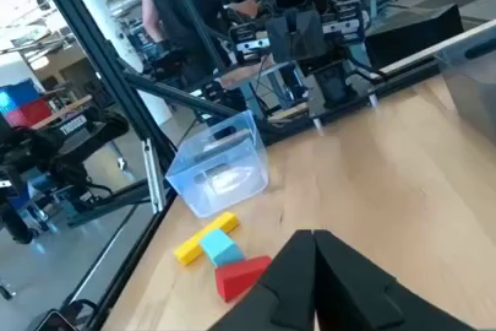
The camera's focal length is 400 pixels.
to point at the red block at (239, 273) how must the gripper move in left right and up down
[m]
0.052 m to the left, then 0.175 m down
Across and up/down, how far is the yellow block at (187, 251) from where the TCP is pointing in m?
0.127 m to the left, then 0.205 m down
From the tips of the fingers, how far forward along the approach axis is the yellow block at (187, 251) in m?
0.335 m
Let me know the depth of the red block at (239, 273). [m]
0.398 m
